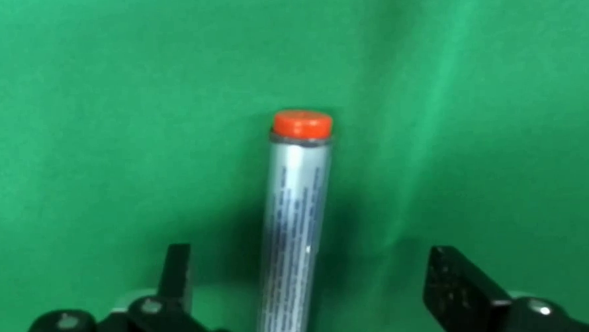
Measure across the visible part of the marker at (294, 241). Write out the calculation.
True size ≈ 1.7 cm
Edge pixels: (262, 239), (318, 244)
Size in the image = sqrt((318 - 262)^2 + (244 - 239)^2) = 56 px
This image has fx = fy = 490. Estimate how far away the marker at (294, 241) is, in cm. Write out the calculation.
Distance from the camera = focal length * true size / size in the image = 490 * 1.7 / 56 = 14.9 cm
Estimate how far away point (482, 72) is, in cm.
14.7
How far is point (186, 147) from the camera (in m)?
0.154
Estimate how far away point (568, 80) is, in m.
0.149
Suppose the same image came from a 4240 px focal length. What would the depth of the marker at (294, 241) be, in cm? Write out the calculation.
Distance from the camera = focal length * true size / size in the image = 4240 * 1.7 / 56 = 128.7 cm
